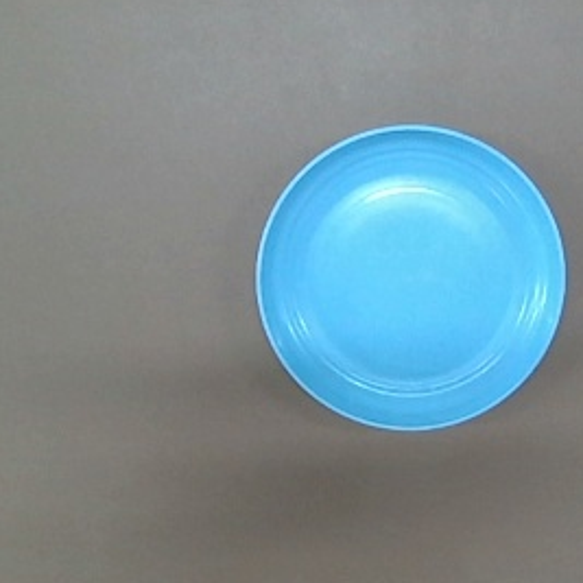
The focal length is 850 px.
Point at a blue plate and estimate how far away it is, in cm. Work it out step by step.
Pixel: (411, 280)
Edges: (256, 278), (566, 278)
Span in the image = 566 − 256 = 310 px
Real span ≈ 19.9 cm
Depth = focal length × real span ÷ span in the image = 850 × 19.9 ÷ 310 = 54.6 cm
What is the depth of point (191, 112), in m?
0.549
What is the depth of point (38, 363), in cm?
57.5
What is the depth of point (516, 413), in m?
0.583
